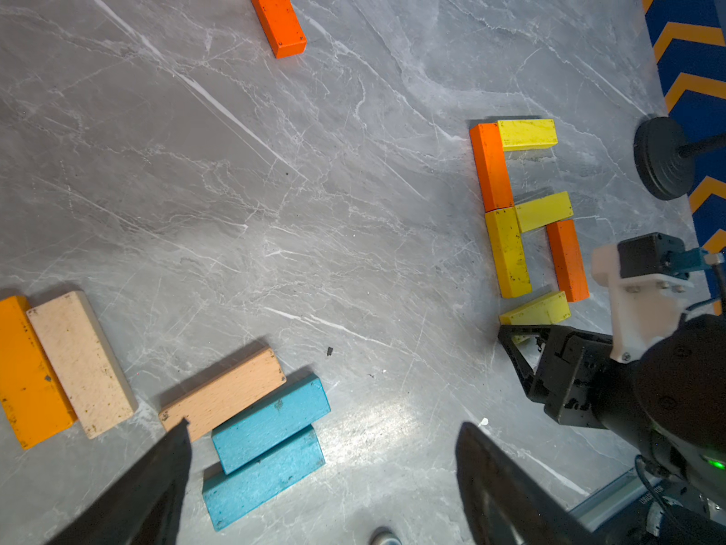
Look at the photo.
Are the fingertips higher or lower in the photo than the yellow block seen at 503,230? Lower
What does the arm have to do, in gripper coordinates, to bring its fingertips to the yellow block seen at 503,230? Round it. 8 inches to the right, then 1 inch down, then 10 inches forward
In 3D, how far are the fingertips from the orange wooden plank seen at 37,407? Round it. 8 inches
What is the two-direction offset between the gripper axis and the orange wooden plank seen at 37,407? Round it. 7 inches to the left, then 3 inches down
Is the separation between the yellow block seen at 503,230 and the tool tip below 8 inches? No
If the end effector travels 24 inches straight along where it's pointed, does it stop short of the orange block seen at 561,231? No
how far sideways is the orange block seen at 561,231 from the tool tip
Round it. 11 inches to the right
